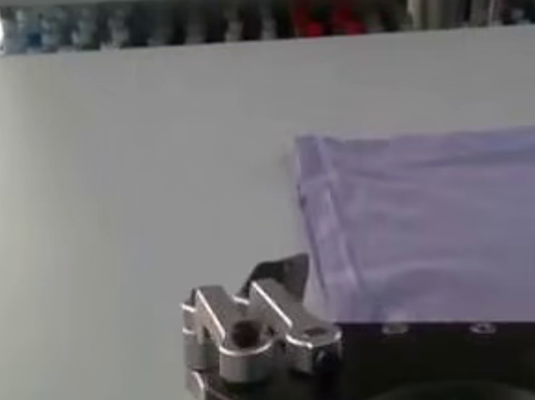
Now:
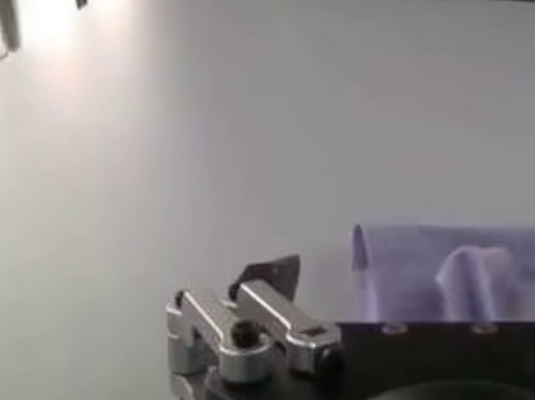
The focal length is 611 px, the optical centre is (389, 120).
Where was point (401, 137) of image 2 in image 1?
[338, 200]
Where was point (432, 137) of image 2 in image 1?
[367, 195]
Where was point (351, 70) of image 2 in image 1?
[268, 134]
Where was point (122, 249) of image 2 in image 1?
[101, 385]
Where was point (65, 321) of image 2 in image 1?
out of view
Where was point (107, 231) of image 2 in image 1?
[77, 368]
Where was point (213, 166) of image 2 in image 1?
[163, 269]
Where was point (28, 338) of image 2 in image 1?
out of view
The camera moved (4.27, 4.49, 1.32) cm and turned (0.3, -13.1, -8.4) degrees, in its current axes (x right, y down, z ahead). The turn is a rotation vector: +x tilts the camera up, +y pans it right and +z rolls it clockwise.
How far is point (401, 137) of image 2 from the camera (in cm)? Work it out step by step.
Match in image 1: (338, 200)
Lens distortion: small
Without the rotation = (338, 200) rotated by (-0.3, 13.1, 8.4) degrees = (466, 206)
Parallax in y = 206 − 137 = 69 px
Pixels from centre = 206 − 120 = 86 px
Depth = (focal length × move down − pixels from centre × move ahead) / parallax = (611 × 4.49 − 86 × 1.32) / 69 = (2743.39 − 113.52) / 69 = 2629.87 / 69 = 38.1 cm
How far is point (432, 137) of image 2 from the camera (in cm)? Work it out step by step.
Match in image 1: (367, 195)
Lens distortion: small
Without the rotation = (367, 195) rotated by (-0.3, 13.1, 8.4) degrees = (496, 206)
Parallax in y = 206 − 137 = 69 px
Pixels from centre = 206 − 120 = 86 px
Depth = (focal length × move down − pixels from centre × move ahead) / parallax = (611 × 4.49 − 86 × 1.32) / 69 = (2743.39 − 113.52) / 69 = 2629.87 / 69 = 38.1 cm
